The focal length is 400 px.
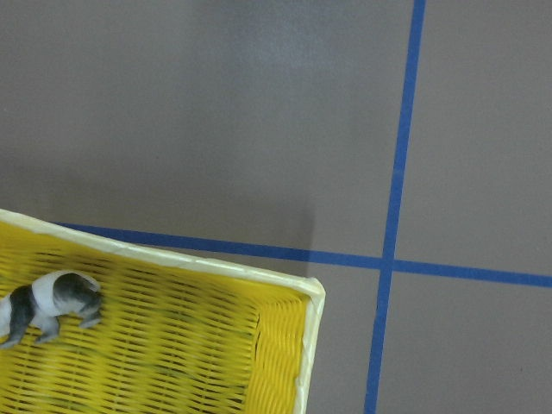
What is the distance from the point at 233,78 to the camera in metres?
0.330

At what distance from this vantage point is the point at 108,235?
1.065ft

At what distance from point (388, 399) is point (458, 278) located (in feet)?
0.386

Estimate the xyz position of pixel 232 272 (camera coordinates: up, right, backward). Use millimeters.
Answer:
(-42, -28, -253)

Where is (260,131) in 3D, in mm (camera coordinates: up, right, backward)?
(62, -13, -331)

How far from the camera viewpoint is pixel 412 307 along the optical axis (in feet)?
1.096

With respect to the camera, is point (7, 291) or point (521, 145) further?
point (521, 145)

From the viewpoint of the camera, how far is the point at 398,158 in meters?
0.335

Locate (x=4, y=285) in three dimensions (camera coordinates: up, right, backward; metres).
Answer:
(-0.064, -0.216, -0.315)

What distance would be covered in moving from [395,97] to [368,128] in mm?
36

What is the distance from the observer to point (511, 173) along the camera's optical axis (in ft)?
1.113

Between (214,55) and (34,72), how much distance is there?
14.7cm

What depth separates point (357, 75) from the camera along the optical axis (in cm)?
33.4

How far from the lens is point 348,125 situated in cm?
33.4

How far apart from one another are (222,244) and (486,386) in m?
0.254

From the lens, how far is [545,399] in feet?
1.107

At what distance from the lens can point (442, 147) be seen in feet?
1.105

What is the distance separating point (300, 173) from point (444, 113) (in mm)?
133

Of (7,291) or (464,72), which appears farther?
(464,72)

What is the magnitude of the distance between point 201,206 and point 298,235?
0.275ft
